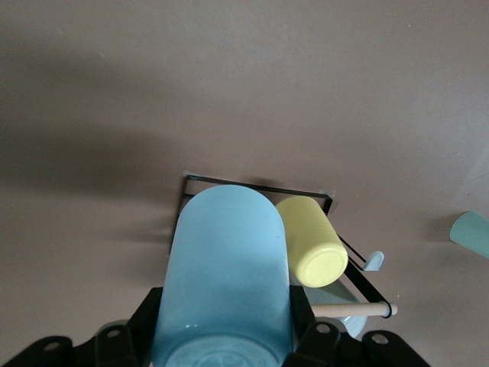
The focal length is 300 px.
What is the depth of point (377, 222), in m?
0.543
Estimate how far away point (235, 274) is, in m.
0.123
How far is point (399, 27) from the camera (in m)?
0.395
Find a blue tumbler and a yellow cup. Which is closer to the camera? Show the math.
Blue tumbler: pixel (225, 315), depth: about 10.9 cm
Yellow cup: pixel (316, 252), depth: about 29.8 cm
Compare the depths: 10.9 < 29.8
Closer: blue tumbler
